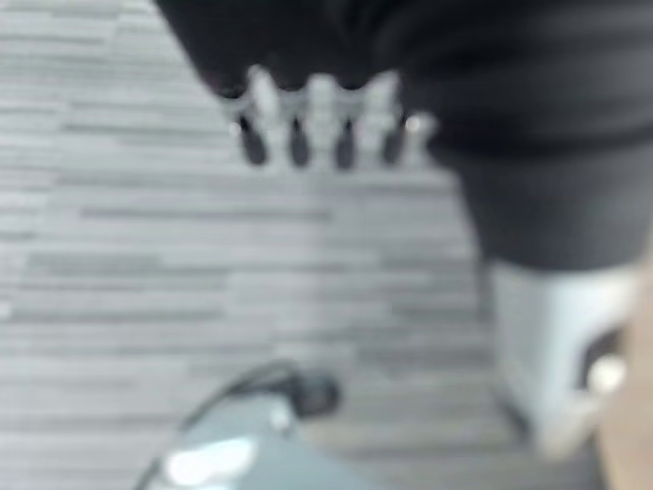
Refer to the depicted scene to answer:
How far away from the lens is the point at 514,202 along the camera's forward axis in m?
0.067

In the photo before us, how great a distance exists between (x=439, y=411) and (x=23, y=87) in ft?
3.216

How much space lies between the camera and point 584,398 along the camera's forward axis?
9.6 cm

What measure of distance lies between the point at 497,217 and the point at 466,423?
0.524 meters

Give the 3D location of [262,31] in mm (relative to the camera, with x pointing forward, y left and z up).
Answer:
(75, 17, 55)

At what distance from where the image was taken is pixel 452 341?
54.0 centimetres

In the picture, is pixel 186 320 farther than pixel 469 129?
Yes

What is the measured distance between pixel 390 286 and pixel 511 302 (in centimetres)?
47.8

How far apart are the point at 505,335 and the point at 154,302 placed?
53.8 centimetres

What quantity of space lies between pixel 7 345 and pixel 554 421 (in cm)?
67.3

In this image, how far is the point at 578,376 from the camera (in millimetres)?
91

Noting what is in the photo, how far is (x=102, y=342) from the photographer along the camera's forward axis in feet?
1.583

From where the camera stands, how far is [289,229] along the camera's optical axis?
576 mm

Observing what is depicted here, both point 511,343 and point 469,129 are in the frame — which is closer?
point 469,129

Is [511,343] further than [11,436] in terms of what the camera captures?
No

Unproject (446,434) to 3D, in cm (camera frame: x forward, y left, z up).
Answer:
(48.3, -17.1, -25.9)

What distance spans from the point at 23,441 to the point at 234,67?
616mm

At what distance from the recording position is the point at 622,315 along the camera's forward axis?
0.077 metres

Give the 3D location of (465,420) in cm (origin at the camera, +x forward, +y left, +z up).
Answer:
(49.8, -20.7, -24.4)

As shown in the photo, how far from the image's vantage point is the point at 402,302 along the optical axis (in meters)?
0.552

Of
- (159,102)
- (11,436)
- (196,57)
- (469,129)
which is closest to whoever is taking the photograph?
(469,129)

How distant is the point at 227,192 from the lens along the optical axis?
589 millimetres

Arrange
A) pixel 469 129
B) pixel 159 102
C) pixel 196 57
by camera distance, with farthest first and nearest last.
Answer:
pixel 159 102 > pixel 196 57 > pixel 469 129
